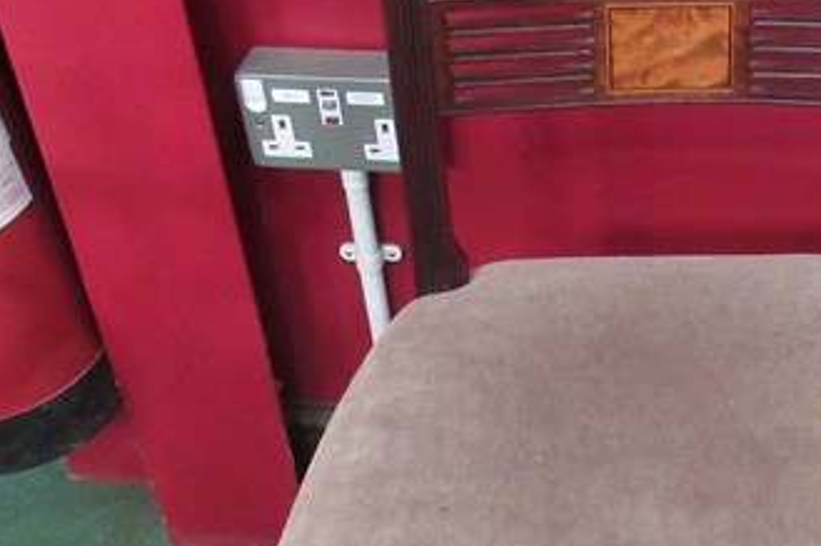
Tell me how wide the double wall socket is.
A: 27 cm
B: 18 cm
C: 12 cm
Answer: C
